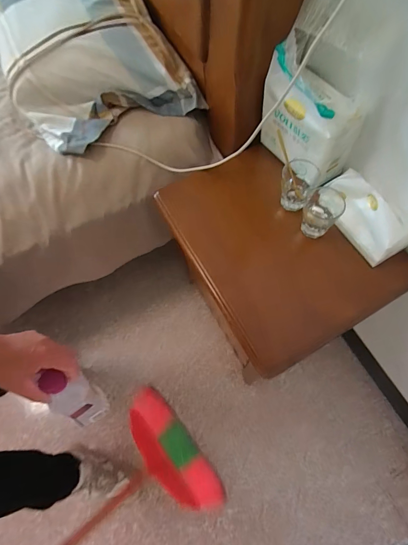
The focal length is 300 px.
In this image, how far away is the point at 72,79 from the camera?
27.70 inches

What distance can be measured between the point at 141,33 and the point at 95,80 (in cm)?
16.1

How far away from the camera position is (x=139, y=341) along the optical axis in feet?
3.344

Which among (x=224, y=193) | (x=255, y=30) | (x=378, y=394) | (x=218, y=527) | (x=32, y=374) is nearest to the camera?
(x=32, y=374)

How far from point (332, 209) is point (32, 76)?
712 mm

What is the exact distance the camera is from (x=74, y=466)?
75.8 cm

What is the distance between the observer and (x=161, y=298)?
1.057 metres

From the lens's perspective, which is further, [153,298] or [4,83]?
[153,298]

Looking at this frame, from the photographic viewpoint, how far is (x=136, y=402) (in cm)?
75.6

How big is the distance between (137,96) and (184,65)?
0.446 ft

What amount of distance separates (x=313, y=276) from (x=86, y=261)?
0.563 meters

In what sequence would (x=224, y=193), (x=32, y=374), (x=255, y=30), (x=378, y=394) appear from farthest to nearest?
(x=378, y=394) > (x=224, y=193) > (x=255, y=30) > (x=32, y=374)

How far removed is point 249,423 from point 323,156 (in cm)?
75.9

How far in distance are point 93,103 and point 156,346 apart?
2.289ft

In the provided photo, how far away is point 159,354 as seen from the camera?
1000 millimetres

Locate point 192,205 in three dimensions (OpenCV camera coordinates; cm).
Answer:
(-2.0, -14.6, 68.9)

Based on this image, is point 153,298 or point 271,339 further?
point 153,298

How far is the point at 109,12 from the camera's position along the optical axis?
2.343ft

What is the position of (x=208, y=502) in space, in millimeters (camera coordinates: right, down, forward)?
(14, 528, 672)

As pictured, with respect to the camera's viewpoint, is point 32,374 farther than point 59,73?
No

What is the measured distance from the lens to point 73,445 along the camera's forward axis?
0.905m

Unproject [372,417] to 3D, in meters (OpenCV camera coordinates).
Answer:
(0.520, 0.444, 0.866)

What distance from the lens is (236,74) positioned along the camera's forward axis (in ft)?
2.079
